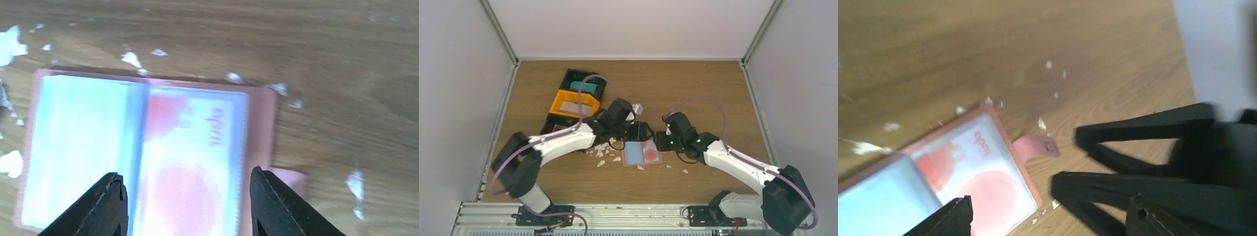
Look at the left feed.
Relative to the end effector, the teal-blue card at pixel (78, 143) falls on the left.
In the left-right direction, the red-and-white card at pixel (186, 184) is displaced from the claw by 0.1 centimetres to the left.
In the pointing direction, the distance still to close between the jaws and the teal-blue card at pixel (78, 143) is 8.6 centimetres.
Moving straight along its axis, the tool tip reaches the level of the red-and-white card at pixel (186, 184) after 5.7 centimetres.
